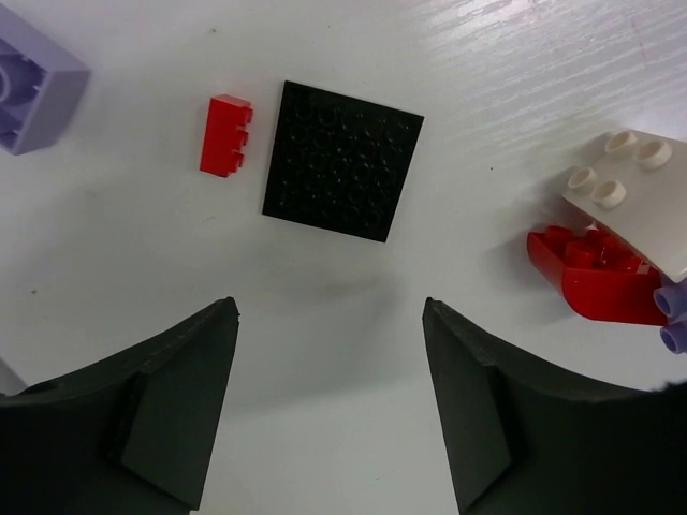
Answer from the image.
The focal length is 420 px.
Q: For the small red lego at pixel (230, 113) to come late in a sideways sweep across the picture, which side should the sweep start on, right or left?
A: right
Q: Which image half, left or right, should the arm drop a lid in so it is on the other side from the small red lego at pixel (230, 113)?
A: right
